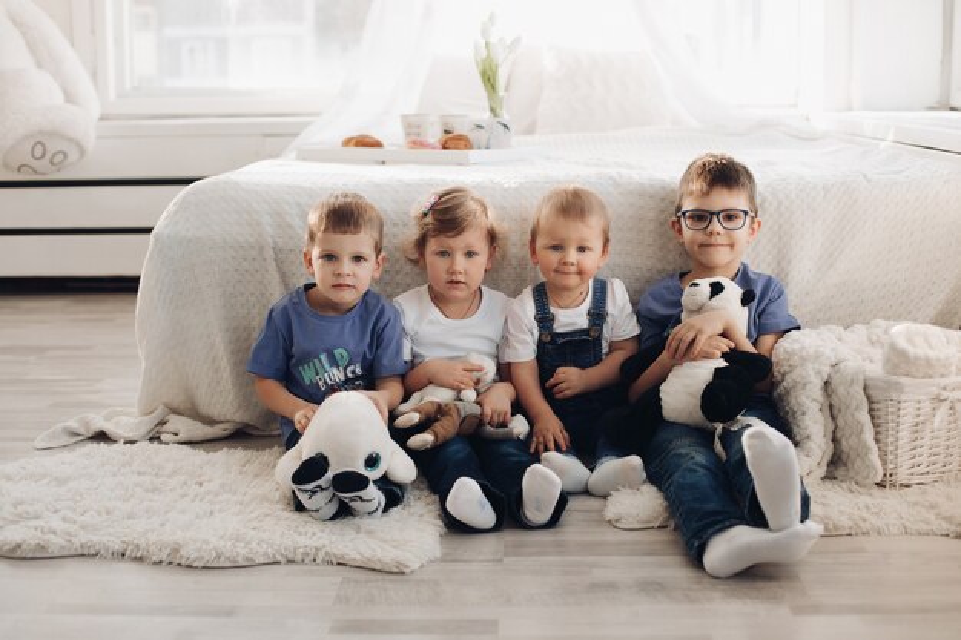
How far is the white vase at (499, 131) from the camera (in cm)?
322.3
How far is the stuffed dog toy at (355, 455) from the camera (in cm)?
197.0
